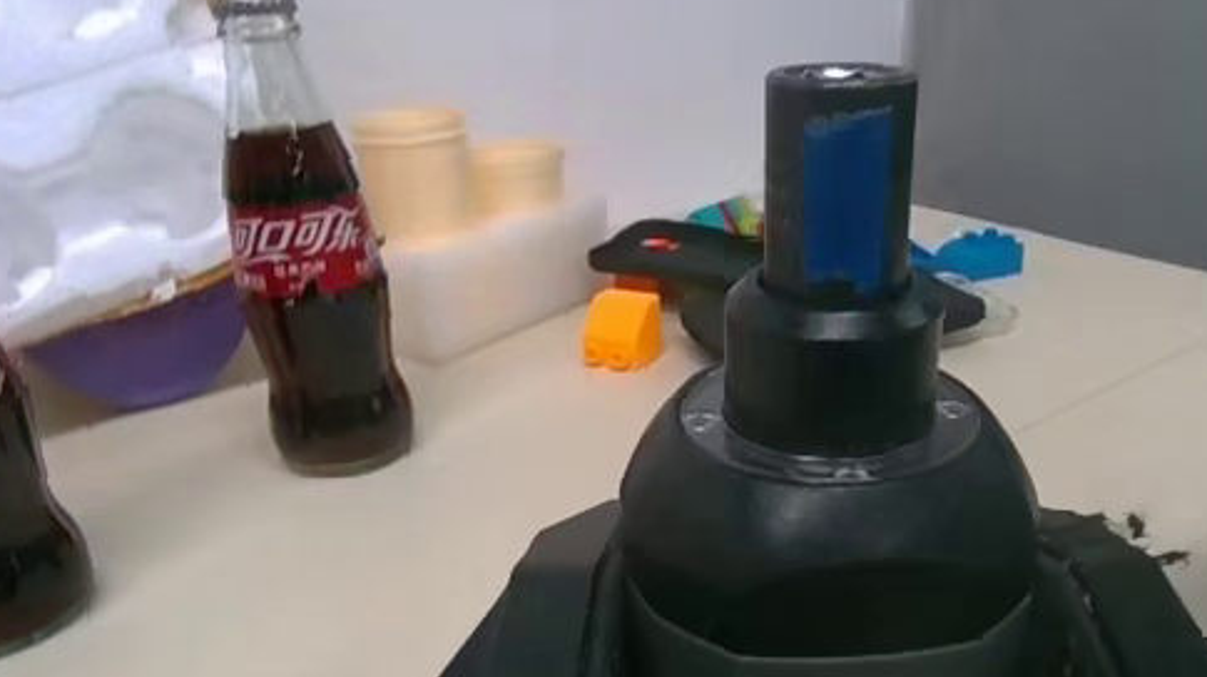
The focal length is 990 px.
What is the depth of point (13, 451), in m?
0.31
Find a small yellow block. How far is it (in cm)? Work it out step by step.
Position in the image: (620, 339)
Opposite edges: (586, 329), (660, 329)
Apparent span = 660 - 586 = 74 px
Actual span ≈ 3.9 cm
Distance = focal length · actual span / apparent span = 990 · 3.9 / 74 = 52.2 cm
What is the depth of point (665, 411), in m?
0.08
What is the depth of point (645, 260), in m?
0.57
